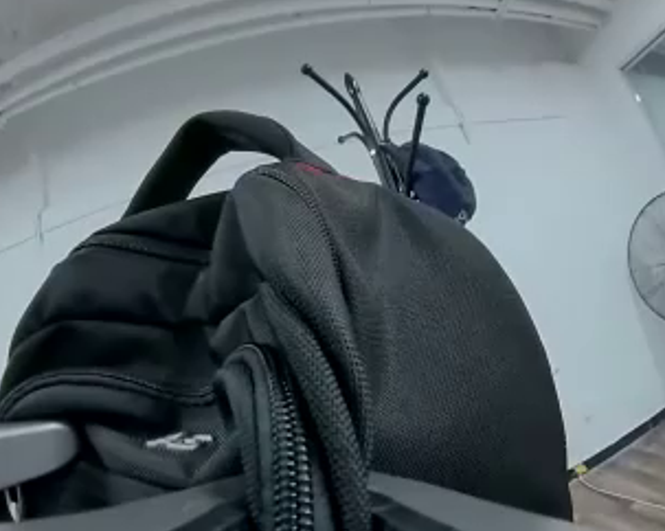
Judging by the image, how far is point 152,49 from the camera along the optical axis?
140.9 cm

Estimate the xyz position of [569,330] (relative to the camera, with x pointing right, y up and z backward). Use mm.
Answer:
(1323, -324, -1610)

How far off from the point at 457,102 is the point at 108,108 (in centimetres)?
212.1

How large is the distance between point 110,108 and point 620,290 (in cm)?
330.9

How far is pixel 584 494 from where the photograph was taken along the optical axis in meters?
1.327

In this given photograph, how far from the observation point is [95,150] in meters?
1.663

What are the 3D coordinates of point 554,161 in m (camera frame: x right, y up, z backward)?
(1.386, 0.685, -1.876)

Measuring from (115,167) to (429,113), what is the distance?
181.7cm

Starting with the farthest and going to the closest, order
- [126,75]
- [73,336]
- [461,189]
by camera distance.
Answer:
[126,75]
[461,189]
[73,336]

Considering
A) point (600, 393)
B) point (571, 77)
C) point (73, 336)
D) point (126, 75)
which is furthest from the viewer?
point (571, 77)

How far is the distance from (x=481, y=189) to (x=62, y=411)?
196.4cm

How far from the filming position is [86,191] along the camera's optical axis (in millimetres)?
1597

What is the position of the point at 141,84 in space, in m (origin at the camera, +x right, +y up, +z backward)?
(-1.158, 1.160, -1.788)

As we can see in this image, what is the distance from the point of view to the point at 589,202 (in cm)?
182.7

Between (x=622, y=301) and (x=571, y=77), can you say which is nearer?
(x=622, y=301)

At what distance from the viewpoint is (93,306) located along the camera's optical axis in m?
0.144

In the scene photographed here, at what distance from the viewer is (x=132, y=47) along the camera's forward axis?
1356 millimetres

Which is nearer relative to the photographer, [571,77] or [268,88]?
[268,88]

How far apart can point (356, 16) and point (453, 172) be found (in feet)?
4.978

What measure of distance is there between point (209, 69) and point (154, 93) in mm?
362

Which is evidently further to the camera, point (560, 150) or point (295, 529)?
point (560, 150)

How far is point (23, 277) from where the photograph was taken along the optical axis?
144.2 centimetres

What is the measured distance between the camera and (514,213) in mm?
1747
